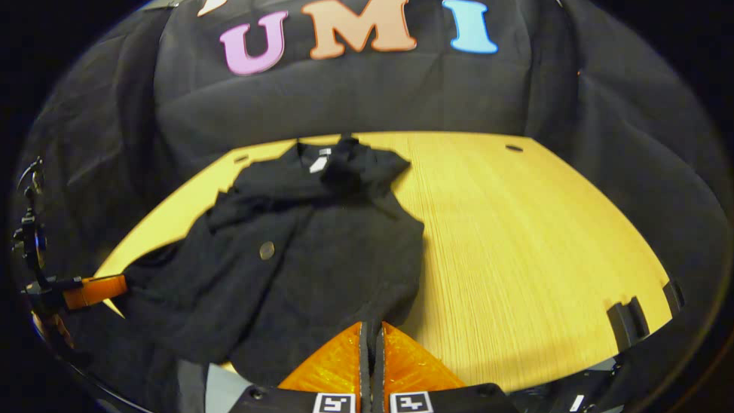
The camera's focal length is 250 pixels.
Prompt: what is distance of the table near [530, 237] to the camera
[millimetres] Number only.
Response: 289

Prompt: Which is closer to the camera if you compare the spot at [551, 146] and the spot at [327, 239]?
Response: spot at [327, 239]

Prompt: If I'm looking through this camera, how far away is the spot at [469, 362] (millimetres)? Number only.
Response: 152

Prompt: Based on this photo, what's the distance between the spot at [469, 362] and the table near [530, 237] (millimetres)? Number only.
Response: 222

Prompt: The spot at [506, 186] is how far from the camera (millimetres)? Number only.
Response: 427

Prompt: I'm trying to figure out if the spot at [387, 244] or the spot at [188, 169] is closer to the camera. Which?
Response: spot at [387, 244]

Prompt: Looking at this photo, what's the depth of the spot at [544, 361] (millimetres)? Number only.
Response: 133

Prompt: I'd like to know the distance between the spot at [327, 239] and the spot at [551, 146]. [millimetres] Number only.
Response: 970

